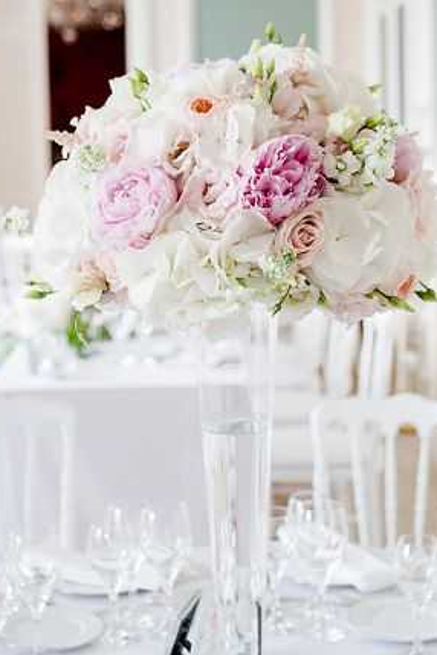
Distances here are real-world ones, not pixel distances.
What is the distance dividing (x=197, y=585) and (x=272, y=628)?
148 millimetres

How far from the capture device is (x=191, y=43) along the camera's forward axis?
367 inches

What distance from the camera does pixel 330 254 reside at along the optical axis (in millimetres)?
1501

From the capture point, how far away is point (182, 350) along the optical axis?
4.45 metres

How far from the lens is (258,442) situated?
65.6 inches

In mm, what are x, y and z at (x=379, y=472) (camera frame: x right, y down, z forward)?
(582, 521, 4720)

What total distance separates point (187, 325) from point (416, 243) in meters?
0.30

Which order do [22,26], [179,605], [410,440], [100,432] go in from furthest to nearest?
1. [22,26]
2. [410,440]
3. [100,432]
4. [179,605]

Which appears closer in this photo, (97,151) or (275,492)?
(97,151)

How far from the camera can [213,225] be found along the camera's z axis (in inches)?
58.7

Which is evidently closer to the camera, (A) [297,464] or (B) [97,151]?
(B) [97,151]

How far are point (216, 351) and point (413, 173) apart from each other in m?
3.00

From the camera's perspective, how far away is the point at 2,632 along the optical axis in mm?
2095

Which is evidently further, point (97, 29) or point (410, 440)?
point (97, 29)

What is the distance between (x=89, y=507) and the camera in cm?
388

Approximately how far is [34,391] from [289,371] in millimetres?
1196

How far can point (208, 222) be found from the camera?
149 cm

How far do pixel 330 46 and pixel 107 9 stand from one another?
4.51 m

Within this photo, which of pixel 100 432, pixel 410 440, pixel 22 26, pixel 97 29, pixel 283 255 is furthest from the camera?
pixel 97 29

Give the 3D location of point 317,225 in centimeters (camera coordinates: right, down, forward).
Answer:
(11, -12, 148)

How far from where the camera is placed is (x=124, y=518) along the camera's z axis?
2201 millimetres

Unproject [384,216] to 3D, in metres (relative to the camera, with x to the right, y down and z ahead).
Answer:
(0.20, -0.13, 1.52)

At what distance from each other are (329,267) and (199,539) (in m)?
2.51
